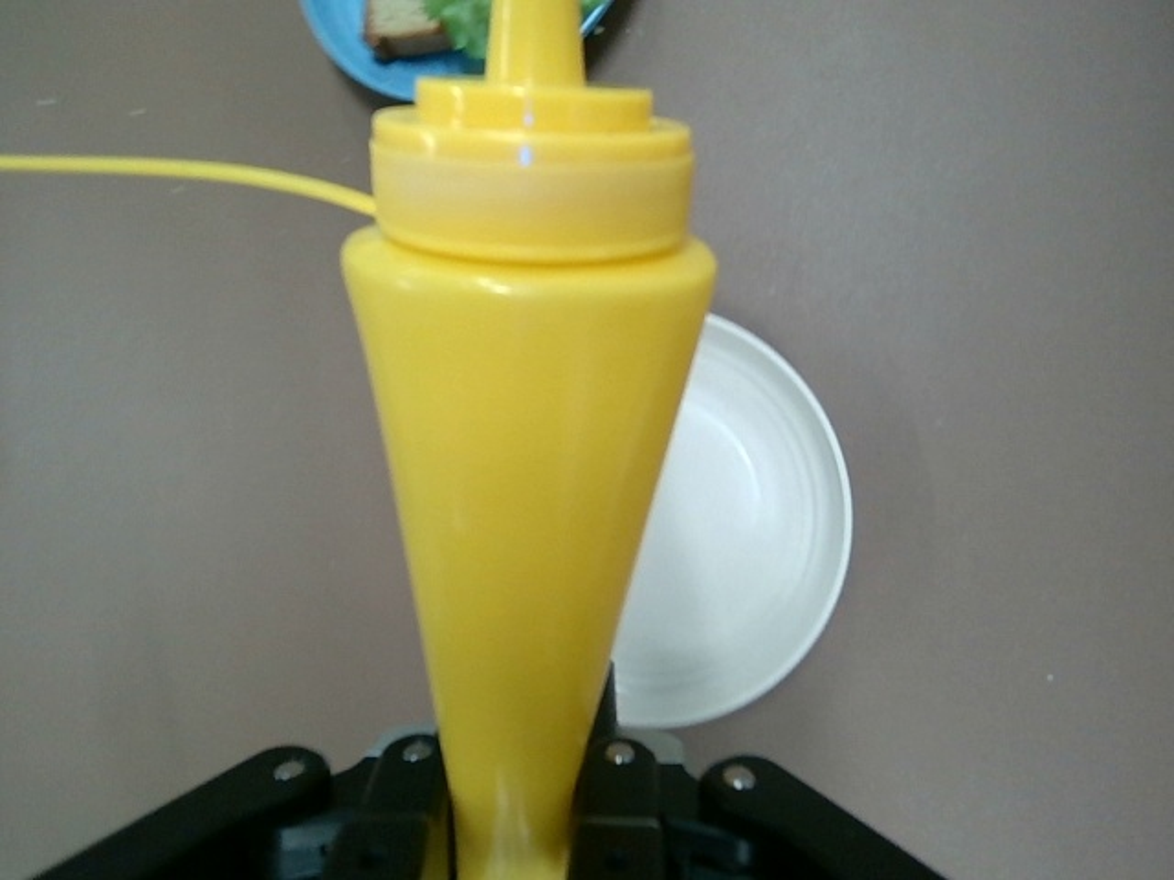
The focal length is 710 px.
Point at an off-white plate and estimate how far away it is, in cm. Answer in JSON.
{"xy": [747, 536], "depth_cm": 33.9}
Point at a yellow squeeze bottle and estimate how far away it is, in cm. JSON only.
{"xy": [532, 279], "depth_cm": 6.1}
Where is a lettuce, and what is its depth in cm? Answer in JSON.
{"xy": [466, 35], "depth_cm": 35.2}
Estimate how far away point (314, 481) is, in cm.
40.8
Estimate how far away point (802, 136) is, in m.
0.343
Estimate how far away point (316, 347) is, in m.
0.409
